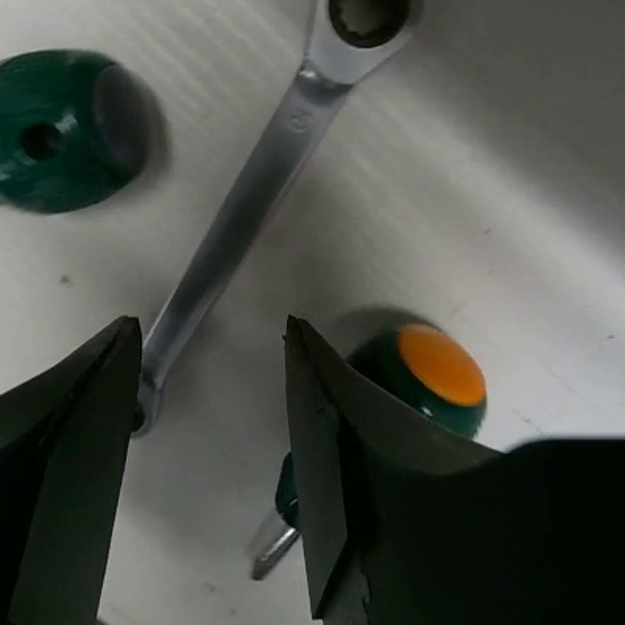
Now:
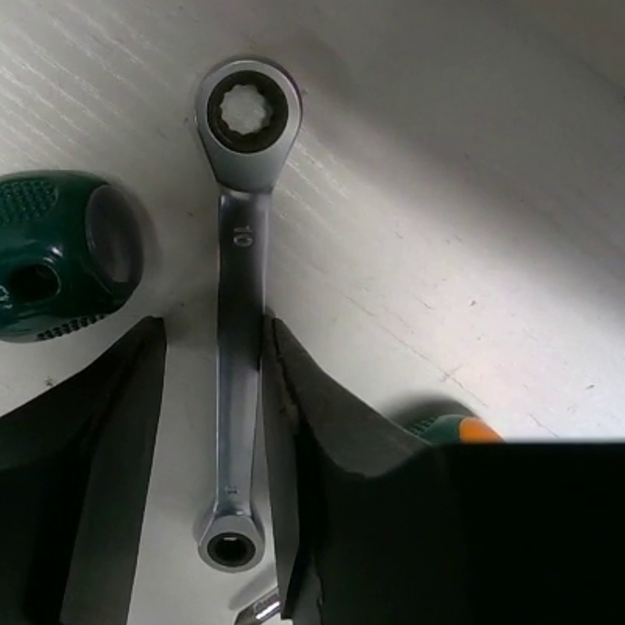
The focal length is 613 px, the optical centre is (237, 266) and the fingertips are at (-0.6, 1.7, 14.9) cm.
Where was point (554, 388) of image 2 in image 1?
[569, 335]
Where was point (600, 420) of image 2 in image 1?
[619, 375]
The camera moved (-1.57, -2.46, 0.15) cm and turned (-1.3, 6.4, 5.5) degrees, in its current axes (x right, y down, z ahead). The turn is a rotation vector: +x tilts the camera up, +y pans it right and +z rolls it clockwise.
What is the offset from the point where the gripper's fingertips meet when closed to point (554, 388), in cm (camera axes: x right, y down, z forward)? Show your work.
In image 1: (569, 335)
Lens distortion: small
With the camera's turn undone = (569, 335) rotated by (1.3, -6.4, -5.5) degrees = (489, 291)
Parallax in y = 291 - 388 = -97 px
Pixels from centre = 291 - 266 = 25 px
Depth = (focal length · move down - pixels from centre · move ahead) / parallax = (613 · (-2.46) - 25 · 0.15) / (-97) = (-1507.98 - 3.75) / (-97) = -1511.73 / (-97) = 15.6 cm
Right of the camera = (x - centre x) · depth / focal length = (554 - 237) · 15.6 / 613 = 8.1 cm
Down from the camera = (y - centre y) · depth / focal length = (388 - 266) · 15.6 / 613 = 3.1 cm
From the fingertips = (right, down, depth) - fingertips = (8.1, 3.1, 15.6) - (-0.6, 1.7, 14.9) = (8.7, 1.4, 0.7) cm
Between the fingers? no
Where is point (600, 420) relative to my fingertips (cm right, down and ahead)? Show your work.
In image 1: (619, 375)
Lens distortion: small
With the camera's turn undone = (619, 375) rotated by (1.3, -6.4, -5.5) degrees = (536, 323)
Parallax in y = 323 - 420 = -97 px
Pixels from centre = 323 - 266 = 57 px
Depth = (focal length · move down - pixels from centre · move ahead) / parallax = (613 · (-2.46) - 57 · 0.15) / (-97) = (-1507.98 - 8.55) / (-97) = -1516.53 / (-97) = 15.6 cm
Right of the camera = (x - centre x) · depth / focal length = (600 - 237) · 15.6 / 613 = 9.2 cm
Down from the camera = (y - centre y) · depth / focal length = (420 - 266) · 15.6 / 613 = 3.9 cm
From the fingertips = (right, down, depth) - fingertips = (9.2, 3.9, 15.6) - (-0.6, 1.7, 14.9) = (9.8, 2.2, 0.7) cm
Between the fingers? no
